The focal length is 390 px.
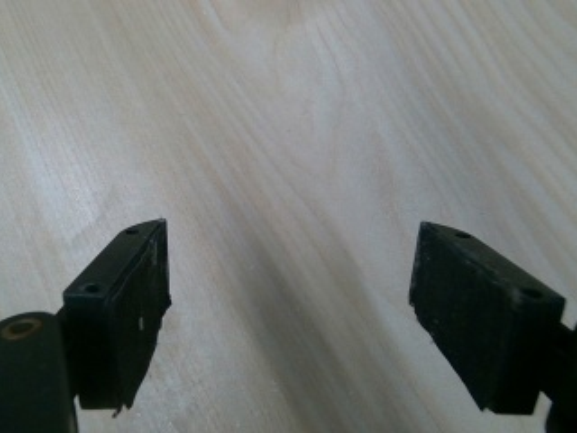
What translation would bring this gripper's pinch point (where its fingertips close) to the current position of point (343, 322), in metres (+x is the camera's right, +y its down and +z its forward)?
(0.021, 0.028, 0.025)

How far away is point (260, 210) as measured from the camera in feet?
0.462

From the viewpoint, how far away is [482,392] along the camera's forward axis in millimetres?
75

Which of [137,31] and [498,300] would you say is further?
[137,31]

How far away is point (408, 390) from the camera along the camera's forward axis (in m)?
0.135

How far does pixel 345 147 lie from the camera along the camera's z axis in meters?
0.145

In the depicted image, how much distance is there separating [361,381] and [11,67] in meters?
0.177

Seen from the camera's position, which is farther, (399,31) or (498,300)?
(399,31)

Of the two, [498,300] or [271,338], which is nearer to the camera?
[498,300]

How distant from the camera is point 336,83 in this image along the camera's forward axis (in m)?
0.148

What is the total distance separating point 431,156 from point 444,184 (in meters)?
0.011

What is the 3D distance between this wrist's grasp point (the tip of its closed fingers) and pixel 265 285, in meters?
0.030

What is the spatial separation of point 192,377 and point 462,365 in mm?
89

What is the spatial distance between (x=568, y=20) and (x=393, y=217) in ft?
0.322

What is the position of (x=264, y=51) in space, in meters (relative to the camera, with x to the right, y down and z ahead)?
(-0.010, -0.063, 0.148)

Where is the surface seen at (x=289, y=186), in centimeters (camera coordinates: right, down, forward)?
(0.0, -1.1, 14.2)

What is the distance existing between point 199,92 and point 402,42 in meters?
0.079

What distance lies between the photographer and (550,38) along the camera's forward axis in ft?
0.501

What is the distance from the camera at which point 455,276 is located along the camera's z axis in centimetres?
8.3

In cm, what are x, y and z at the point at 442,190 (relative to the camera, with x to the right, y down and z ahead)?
(5.4, -0.9, 14.4)

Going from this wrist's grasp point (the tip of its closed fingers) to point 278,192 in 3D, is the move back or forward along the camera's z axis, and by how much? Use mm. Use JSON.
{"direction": "forward", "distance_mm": 29}

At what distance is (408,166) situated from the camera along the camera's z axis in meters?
0.145

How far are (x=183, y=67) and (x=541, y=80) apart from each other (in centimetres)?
13.2

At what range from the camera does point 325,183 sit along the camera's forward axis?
0.469ft

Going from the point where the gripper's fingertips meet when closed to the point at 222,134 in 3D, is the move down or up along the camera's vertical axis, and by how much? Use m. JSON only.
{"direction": "up", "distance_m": 0.039}
